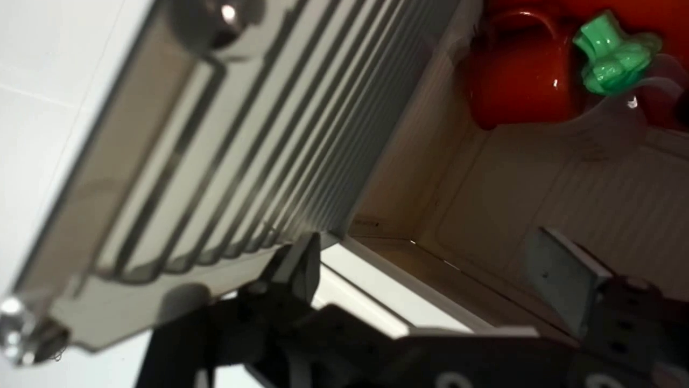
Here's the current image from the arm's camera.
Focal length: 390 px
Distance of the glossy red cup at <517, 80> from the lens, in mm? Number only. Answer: 331
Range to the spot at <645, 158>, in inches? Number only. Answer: 15.5
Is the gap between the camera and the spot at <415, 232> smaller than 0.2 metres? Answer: No.
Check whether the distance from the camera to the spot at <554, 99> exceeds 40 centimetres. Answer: No.
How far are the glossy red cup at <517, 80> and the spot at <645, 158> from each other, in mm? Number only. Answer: 177
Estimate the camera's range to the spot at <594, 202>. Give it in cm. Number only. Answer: 41.3
